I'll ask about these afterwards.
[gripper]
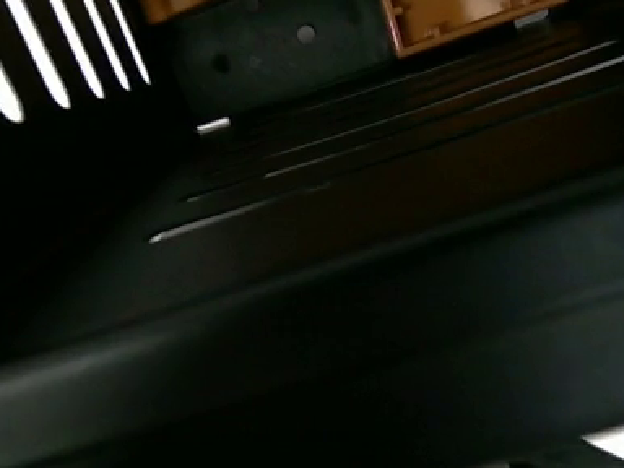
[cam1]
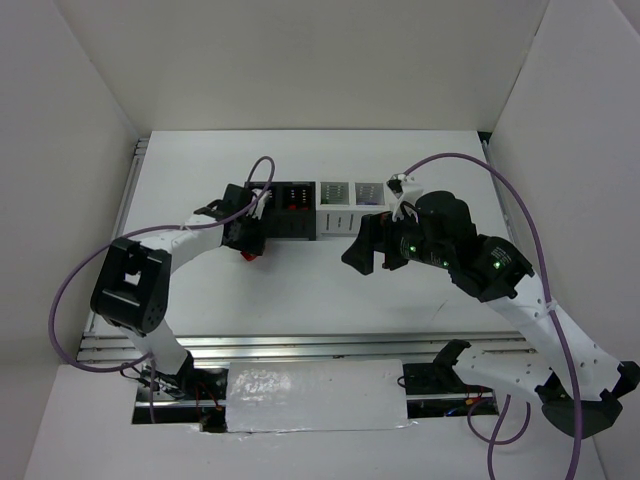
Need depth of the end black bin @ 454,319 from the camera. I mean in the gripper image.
3.8 cm

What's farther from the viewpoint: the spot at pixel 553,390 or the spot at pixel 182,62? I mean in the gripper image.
The spot at pixel 182,62

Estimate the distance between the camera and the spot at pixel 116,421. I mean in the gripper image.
3.9 cm

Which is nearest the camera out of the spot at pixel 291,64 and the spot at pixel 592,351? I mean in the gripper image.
The spot at pixel 592,351

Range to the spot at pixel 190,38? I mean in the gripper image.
15.0 cm

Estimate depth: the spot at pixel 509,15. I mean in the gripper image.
14.3 cm

